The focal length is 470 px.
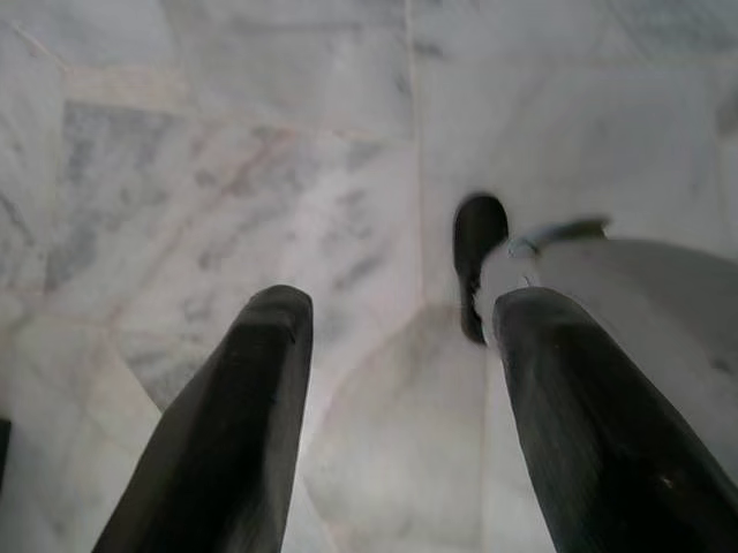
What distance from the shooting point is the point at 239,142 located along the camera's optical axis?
640 millimetres

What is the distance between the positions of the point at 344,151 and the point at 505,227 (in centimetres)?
23.4

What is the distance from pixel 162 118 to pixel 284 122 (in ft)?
0.577

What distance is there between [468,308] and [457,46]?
0.336 metres

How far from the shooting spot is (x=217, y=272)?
0.655 m

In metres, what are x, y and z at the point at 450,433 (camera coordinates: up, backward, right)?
(-0.213, -0.639, 0.102)

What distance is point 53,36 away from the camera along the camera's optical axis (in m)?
0.665

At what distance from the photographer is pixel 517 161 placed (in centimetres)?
60.5

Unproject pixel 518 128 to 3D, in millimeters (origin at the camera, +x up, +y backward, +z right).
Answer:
(190, -602, 183)

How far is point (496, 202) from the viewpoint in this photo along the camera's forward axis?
604 millimetres

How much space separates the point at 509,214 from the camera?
61.0 centimetres

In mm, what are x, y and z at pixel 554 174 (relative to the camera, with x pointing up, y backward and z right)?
(131, -602, 228)

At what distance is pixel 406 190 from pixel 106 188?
0.427 metres

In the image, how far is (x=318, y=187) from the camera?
24.90 inches

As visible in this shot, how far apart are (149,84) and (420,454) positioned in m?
0.634

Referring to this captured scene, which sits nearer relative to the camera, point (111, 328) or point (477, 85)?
point (477, 85)

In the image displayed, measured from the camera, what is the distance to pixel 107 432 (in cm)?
70.1

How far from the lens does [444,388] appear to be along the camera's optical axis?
0.635m

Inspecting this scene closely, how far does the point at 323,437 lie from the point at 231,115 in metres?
0.460

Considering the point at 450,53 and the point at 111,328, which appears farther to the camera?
the point at 111,328
